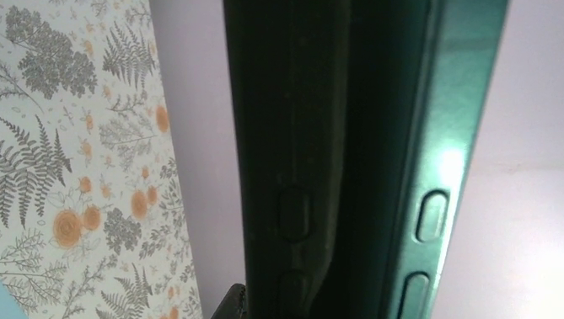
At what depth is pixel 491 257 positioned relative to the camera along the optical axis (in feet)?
2.21

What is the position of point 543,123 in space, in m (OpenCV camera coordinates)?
(0.442, -0.061, 0.640)

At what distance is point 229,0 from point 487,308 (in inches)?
31.90

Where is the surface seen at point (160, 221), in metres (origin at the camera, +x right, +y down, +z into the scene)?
(-0.195, 0.100, 0.572)

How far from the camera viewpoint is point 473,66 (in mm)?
43

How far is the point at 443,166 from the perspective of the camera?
0.161ft

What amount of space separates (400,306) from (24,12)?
440mm

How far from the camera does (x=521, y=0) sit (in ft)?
2.03

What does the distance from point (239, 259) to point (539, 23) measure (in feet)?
2.20

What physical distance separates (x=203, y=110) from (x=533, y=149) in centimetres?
59.0

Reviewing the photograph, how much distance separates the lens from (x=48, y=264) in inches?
13.39

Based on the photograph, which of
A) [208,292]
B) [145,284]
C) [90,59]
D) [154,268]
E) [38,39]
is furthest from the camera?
[208,292]

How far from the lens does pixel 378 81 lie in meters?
0.05

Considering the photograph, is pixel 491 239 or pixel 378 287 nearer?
pixel 378 287

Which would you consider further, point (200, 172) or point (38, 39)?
point (200, 172)

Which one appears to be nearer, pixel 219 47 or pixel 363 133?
pixel 363 133

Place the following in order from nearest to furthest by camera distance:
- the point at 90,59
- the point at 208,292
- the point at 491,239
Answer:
the point at 90,59 → the point at 491,239 → the point at 208,292

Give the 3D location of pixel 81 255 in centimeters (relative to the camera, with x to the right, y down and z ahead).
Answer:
(-22.2, 10.6, 38.7)

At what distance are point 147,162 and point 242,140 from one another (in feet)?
1.81

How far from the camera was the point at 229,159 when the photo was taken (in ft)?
2.33

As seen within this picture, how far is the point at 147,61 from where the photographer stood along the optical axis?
1.960 feet

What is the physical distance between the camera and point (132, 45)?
55.5 cm

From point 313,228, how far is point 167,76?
704 mm
